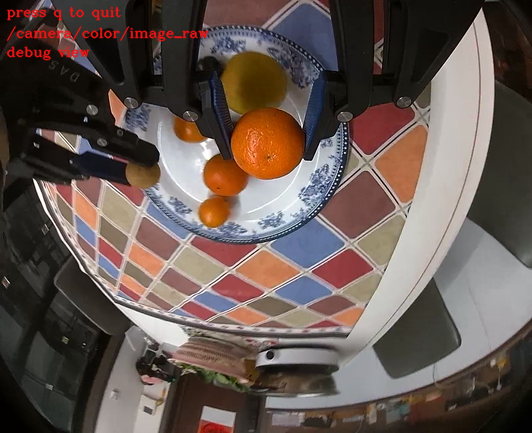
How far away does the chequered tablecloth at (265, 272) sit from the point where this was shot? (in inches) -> 11 inches
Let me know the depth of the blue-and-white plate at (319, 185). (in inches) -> 7 inches
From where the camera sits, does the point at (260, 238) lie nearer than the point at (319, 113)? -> No
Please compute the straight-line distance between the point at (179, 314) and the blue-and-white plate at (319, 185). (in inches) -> 18 inches
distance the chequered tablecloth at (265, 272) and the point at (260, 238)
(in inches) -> 3 inches
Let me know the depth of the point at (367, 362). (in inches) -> 43 inches
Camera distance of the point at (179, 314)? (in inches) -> 16 inches
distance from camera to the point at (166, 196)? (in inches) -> 8 inches
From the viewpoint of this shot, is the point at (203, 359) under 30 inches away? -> Yes
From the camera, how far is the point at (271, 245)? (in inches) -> 10 inches
